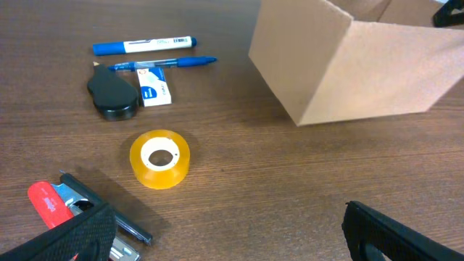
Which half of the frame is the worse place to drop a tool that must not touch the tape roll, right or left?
left
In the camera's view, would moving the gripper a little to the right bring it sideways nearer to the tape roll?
no
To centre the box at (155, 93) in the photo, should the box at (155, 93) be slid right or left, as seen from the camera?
right
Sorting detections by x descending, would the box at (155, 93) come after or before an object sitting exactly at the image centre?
after
